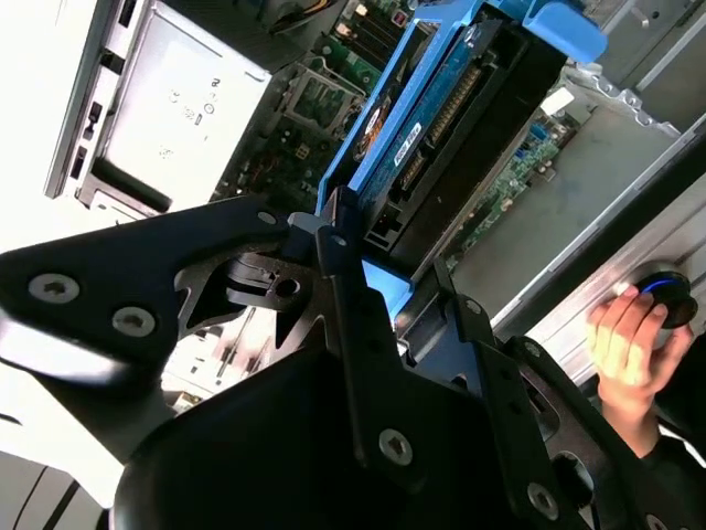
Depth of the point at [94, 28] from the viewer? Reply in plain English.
In camera coordinates, the point at [94, 28] has a depth of 250 millimetres.
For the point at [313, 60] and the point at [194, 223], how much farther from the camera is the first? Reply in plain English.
The difference in camera distance, the point at [313, 60] minus the point at [194, 223], is 291 millimetres.
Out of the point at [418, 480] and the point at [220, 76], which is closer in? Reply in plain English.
Of the point at [418, 480] and the point at [220, 76], the camera is closer to the point at [418, 480].
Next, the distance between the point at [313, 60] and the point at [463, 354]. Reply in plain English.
The distance of the point at [313, 60] from the point at [463, 354] is about 350 millimetres.
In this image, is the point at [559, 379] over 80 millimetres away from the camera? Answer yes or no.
yes
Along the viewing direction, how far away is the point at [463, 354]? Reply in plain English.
The depth at the point at [463, 354] is 104 millimetres.
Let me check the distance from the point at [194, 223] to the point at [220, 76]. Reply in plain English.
The actual distance between the point at [194, 223] and the point at [220, 76] is close to 217 millimetres.
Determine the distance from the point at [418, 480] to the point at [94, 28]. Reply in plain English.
Taking depth into account, the point at [418, 480] and the point at [94, 28] are 297 millimetres apart.
